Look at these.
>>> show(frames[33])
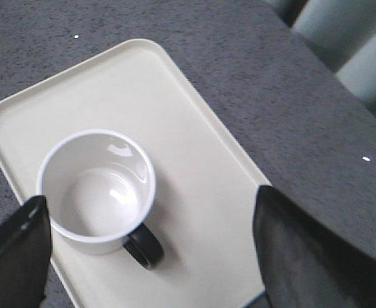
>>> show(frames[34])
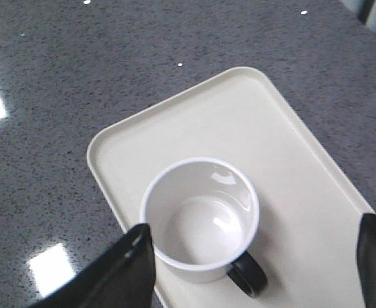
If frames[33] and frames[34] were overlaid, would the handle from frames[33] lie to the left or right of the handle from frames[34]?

left

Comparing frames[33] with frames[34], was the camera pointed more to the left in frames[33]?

no

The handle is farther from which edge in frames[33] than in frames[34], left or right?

right

